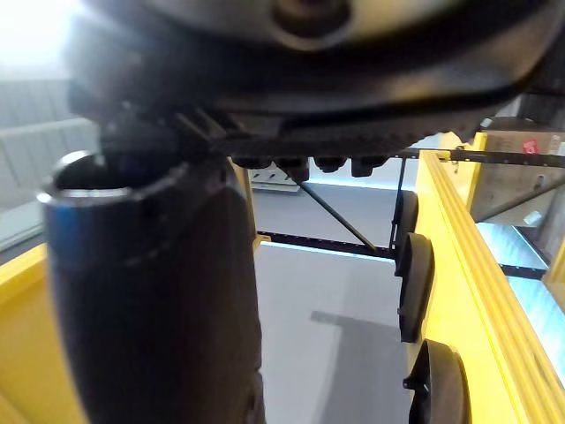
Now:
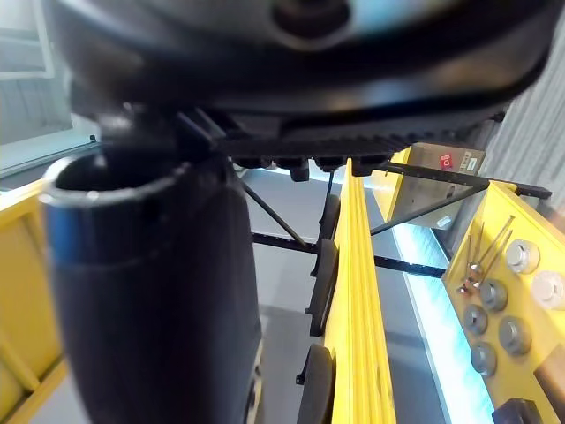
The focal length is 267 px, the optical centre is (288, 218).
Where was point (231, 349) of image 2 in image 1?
on the gripper
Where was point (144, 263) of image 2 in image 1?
on the gripper
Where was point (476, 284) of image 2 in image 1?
out of view
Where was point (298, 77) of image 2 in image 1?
on the gripper
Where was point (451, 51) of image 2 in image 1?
on the gripper
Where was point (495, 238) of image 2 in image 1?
out of view
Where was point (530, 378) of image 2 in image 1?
out of view
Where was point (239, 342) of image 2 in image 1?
on the gripper
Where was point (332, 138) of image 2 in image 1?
on the gripper
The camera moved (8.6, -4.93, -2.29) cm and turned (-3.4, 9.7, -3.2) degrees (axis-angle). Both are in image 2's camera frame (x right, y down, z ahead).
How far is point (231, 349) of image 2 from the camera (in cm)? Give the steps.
Match in image 1: it moves with the camera, so can't triangulate
Estimated depth ≈ 6.6 cm
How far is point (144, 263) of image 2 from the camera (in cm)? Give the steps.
Match in image 1: it moves with the camera, so can't triangulate
Estimated depth ≈ 4.4 cm
